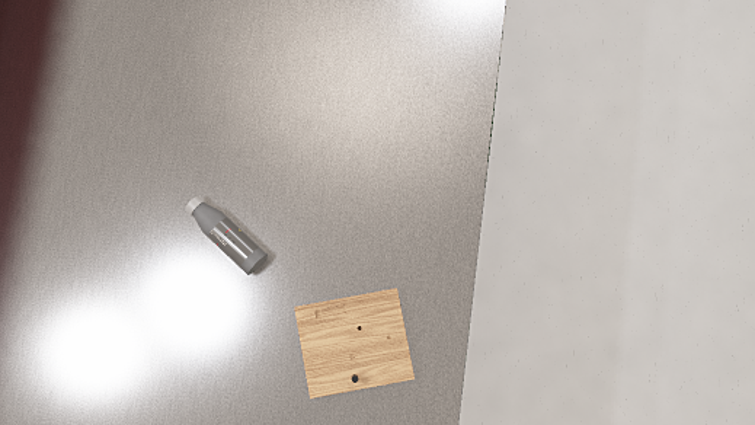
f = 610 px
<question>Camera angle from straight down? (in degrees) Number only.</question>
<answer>10</answer>
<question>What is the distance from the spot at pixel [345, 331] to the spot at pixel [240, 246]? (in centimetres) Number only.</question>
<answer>19.7</answer>
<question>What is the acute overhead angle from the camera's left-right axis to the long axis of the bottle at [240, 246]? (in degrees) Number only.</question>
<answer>43</answer>
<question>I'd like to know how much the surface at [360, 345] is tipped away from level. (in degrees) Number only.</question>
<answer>0</answer>
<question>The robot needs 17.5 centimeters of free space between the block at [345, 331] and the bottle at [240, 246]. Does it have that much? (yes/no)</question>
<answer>No</answer>
